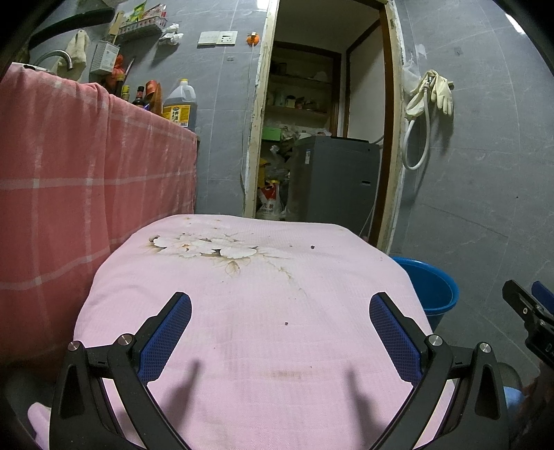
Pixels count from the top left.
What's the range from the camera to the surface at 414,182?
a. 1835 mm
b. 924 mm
b. 924 mm
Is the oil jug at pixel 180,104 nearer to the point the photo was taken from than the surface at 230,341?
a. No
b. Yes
a. No
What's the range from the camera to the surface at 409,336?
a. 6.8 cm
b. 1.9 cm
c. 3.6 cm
a. 6.8 cm
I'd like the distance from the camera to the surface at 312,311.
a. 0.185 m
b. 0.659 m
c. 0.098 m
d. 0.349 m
a. 0.185 m
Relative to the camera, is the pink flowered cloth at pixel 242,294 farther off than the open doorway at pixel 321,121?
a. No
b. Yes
a. No
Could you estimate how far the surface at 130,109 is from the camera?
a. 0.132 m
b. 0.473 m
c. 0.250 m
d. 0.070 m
c. 0.250 m
